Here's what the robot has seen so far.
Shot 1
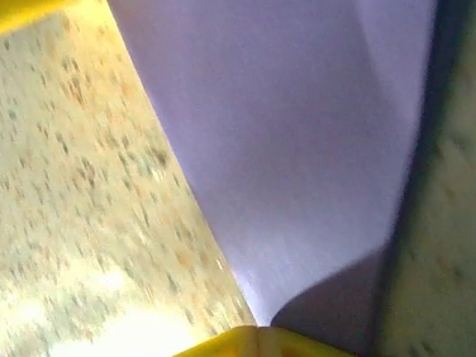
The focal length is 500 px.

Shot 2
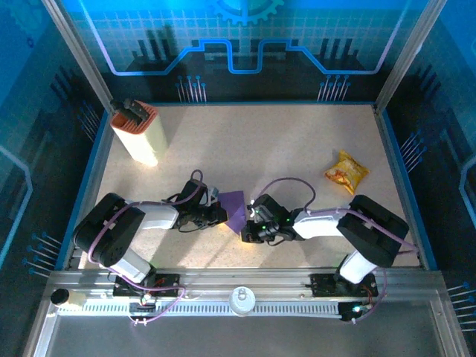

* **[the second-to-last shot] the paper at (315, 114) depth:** 0.073m
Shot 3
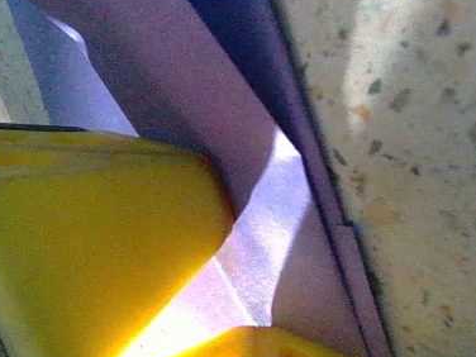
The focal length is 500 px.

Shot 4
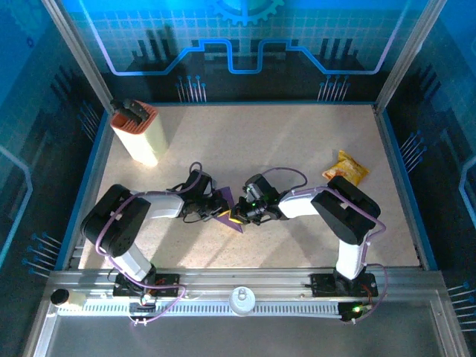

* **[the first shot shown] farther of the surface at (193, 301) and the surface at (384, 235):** The surface at (193, 301)
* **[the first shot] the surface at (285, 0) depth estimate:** 0.072m
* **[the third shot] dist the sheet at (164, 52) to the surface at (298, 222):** 0.034m
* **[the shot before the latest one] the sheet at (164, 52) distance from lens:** 0.079m
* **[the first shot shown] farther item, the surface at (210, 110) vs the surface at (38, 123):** The surface at (38, 123)
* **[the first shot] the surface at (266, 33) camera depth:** 0.076m
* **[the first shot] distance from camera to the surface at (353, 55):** 0.066m
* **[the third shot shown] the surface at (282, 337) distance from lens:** 0.084m
